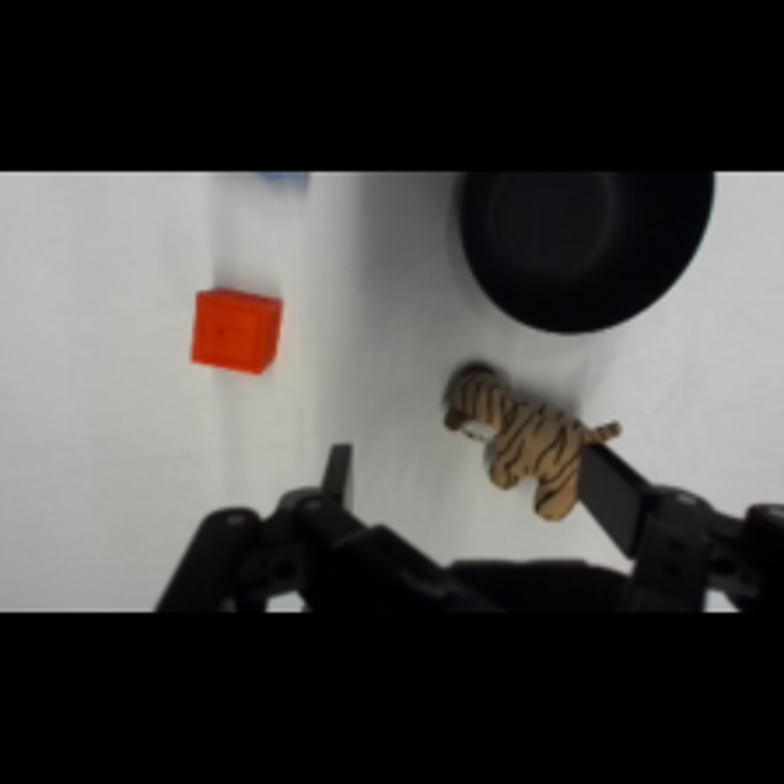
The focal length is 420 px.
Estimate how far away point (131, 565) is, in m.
0.449
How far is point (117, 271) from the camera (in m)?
0.362
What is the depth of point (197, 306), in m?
0.322
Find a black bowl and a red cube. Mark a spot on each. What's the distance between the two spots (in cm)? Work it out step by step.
Black bowl: at (586, 246), depth ≈ 35.7 cm
Red cube: at (236, 330), depth ≈ 32.7 cm
Offset across the image ≈ 29.4 cm
Depth offset = 35.7 - 32.7 = 3.0 cm
Total distance = sqrt(offset across the image^2 + depth offset^2) = sqrt(29.4^2 + 3.0^2) = 29.6 cm
